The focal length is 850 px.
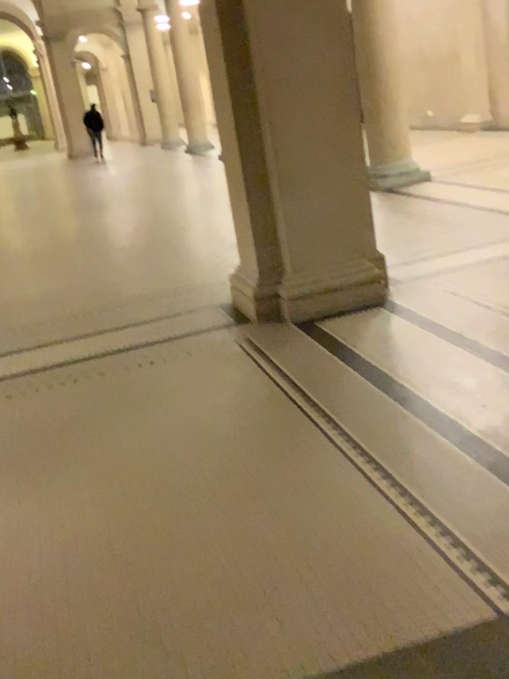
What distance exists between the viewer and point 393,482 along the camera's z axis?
3.30 metres

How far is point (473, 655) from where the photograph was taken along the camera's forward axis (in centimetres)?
232

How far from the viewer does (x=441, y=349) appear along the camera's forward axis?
15.3ft

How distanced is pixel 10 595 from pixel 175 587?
1.96 ft

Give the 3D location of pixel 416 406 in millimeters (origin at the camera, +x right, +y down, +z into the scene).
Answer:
(757, 310, 3985)

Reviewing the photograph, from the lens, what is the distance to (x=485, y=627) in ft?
7.96

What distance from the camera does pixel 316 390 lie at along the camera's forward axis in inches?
174

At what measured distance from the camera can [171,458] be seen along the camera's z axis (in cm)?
387

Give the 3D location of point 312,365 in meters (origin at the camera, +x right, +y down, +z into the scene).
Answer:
(0.33, 0.15, 4.80)

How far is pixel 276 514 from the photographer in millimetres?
3214

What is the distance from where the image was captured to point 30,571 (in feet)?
10.2

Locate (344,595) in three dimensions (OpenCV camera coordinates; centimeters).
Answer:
(28, 79, 266)

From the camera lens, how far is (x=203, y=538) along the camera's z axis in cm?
313
